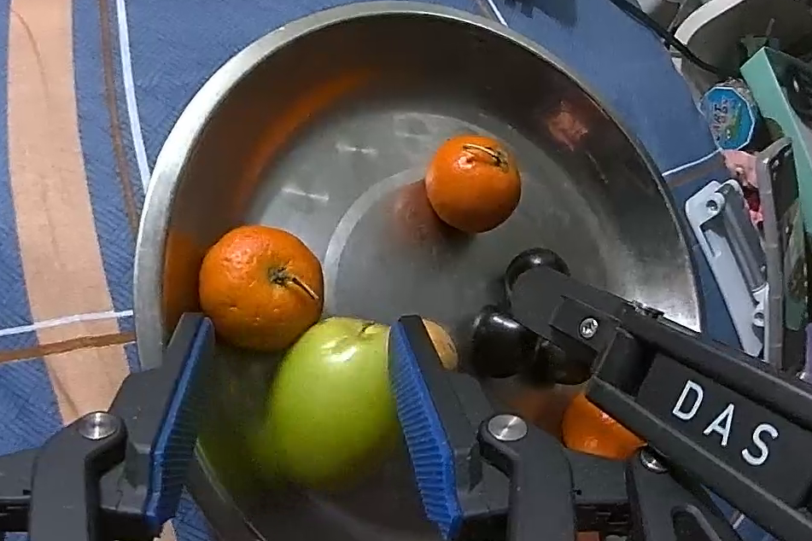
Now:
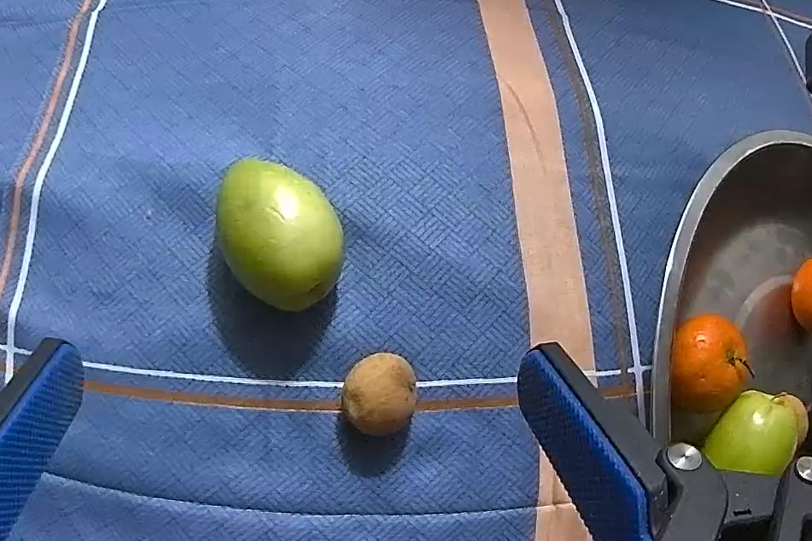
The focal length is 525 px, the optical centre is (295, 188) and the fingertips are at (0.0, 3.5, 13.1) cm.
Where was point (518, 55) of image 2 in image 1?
out of view
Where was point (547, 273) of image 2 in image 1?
[42, 207]
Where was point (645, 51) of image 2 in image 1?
out of view
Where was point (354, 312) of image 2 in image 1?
out of view
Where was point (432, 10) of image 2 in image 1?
out of view
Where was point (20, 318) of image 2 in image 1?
out of view
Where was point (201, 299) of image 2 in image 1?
out of view
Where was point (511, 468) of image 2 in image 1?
[30, 431]
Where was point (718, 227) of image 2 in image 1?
[288, 123]
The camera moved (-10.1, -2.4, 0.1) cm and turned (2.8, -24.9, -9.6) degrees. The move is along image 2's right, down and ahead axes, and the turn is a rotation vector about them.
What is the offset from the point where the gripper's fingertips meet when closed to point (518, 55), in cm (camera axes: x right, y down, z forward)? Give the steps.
In image 1: out of view, so can't triangulate
Depth ≈ 21.8 cm
Right of the camera ≈ 10.2 cm
Down from the camera ≈ -6.0 cm
Offset = (right, down, depth) - fingertips = (10.2, -6.0, 21.8) - (0.0, 3.5, 13.1) = (10.2, -9.5, 8.7) cm
If I closed now, would that point be between the fingertips? no
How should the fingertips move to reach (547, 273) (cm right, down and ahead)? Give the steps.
In image 1: (42, 207)
Lens distortion: too large to triangulate
Depth ≈ 17.5 cm
Right of the camera ≈ 9.2 cm
Down from the camera ≈ 3.1 cm
Offset = (right, down, depth) - fingertips = (9.2, 3.1, 17.5) - (0.0, 3.5, 13.1) = (9.2, -0.4, 4.4) cm
If I closed now, would that point be between the fingertips? no
